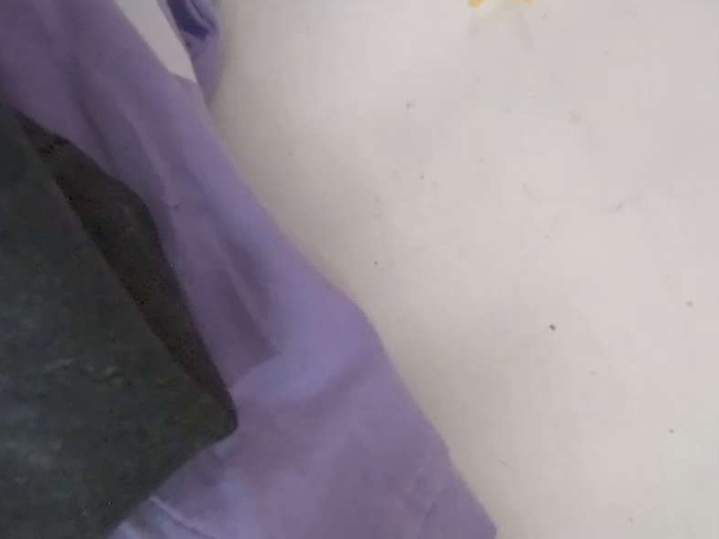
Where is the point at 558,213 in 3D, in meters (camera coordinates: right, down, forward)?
(0.047, -0.011, 0.148)

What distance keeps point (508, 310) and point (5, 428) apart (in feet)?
0.34

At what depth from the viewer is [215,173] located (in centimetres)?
12.8

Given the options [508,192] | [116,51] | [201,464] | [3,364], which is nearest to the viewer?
[3,364]

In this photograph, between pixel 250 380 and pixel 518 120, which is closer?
pixel 250 380

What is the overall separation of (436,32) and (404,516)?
11.0 centimetres

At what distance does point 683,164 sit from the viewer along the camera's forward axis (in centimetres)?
14.9

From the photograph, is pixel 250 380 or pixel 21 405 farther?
pixel 250 380

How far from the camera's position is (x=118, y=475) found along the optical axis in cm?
9.3

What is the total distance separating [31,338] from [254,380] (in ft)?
0.14

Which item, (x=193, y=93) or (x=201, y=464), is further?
(x=193, y=93)

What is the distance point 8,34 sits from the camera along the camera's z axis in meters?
0.13

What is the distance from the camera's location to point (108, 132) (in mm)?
129

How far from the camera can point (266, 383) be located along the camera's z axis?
0.12 metres

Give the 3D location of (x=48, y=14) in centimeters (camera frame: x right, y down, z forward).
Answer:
(-5.9, -4.4, 13.1)

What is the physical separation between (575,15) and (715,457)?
0.342 ft

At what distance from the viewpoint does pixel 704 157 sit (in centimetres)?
14.9

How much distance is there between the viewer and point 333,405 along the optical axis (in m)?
0.12

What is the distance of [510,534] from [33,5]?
13.9cm

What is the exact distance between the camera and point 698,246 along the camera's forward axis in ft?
0.47

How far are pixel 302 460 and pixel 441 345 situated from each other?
45 millimetres

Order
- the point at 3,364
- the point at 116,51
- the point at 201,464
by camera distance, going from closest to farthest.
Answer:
the point at 3,364
the point at 201,464
the point at 116,51

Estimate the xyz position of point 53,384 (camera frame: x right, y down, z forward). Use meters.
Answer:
(-0.042, 0.016, 0.086)
